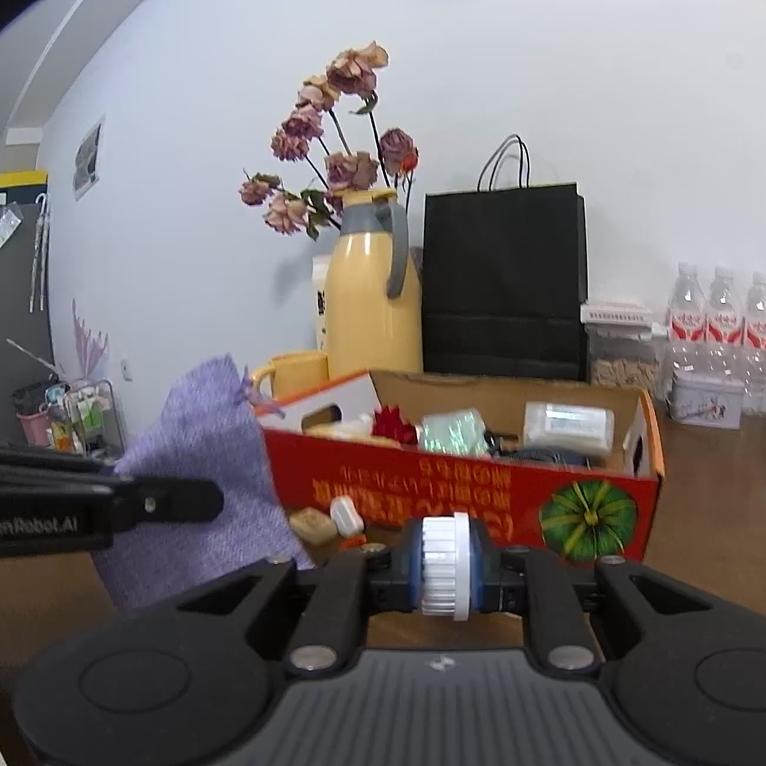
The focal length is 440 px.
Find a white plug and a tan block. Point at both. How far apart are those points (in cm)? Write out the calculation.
White plug: pixel (347, 515), depth: about 29.8 cm
Tan block: pixel (314, 524), depth: about 30.0 cm
Difference in the image plane: about 2.7 cm
Depth difference = 30.0 - 29.8 = 0.2 cm
Total distance = sqrt(difference in the image plane^2 + depth difference^2) = sqrt(2.7^2 + 0.2^2) = 2.7 cm
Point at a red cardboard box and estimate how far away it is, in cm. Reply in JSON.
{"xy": [502, 495], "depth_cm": 26.2}
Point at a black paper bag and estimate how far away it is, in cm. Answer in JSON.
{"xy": [502, 282], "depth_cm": 62.8}
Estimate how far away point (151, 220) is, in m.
1.088
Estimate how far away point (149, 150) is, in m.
1.018
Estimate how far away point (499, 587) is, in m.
0.090
